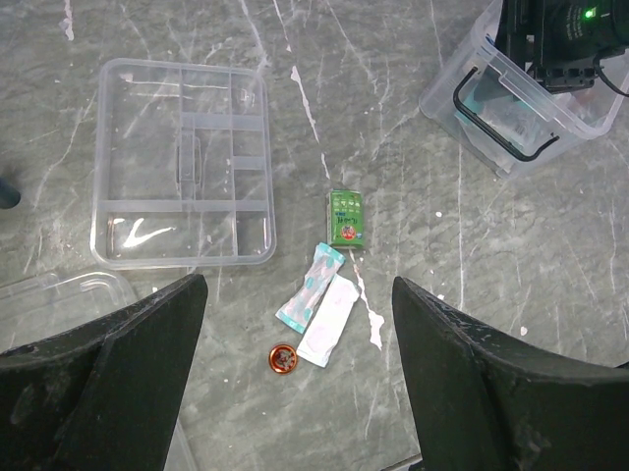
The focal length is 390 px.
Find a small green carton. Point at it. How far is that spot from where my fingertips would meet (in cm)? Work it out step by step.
Where the fingertips would meet: pixel (316, 286), depth ~ 14.9 cm
Small green carton: pixel (346, 235), depth ~ 38.0 cm
Ahead = object depth - fingertip depth = 38.0 - 14.9 = 23.1 cm
Right of the fingertips ~ 3.1 cm
Down from the fingertips ~ -2.2 cm
Straight-line distance = sqrt(ahead**2 + right**2 + down**2) = sqrt(23.1**2 + 3.1**2 + (-2.2)**2) = 23.4 cm
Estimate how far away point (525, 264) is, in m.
0.449
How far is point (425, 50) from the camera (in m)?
0.499
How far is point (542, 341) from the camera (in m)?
0.427
